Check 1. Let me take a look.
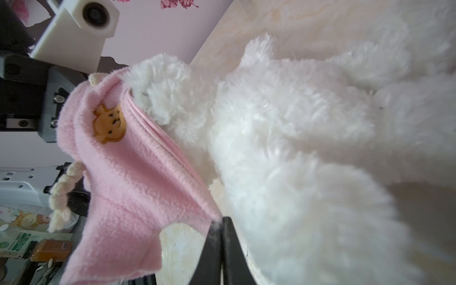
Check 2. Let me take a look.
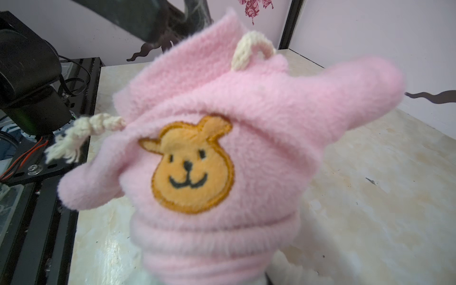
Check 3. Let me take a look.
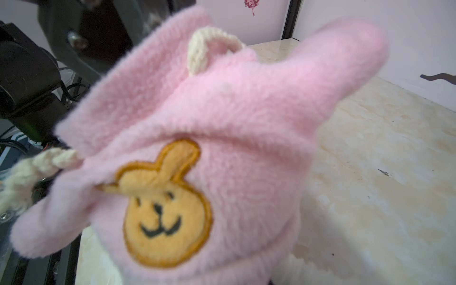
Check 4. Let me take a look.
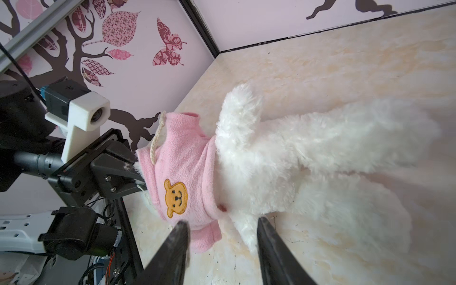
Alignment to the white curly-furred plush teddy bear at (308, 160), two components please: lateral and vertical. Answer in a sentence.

The end effector points straight at the white curly-furred plush teddy bear at (308, 160) after shifting 0.075 m right and 0.009 m up.

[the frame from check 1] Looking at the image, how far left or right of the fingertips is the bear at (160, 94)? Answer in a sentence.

Measured left/right from the fingertips, the bear at (160, 94) sits 0.040 m left.

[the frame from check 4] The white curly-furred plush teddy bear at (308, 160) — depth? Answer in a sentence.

The depth at the white curly-furred plush teddy bear at (308, 160) is 0.134 m.

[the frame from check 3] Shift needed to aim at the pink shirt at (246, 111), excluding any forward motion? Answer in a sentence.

In the wrist camera view, aligning the jaws with the pink shirt at (246, 111) takes a move of 0.008 m right and 0.072 m up.

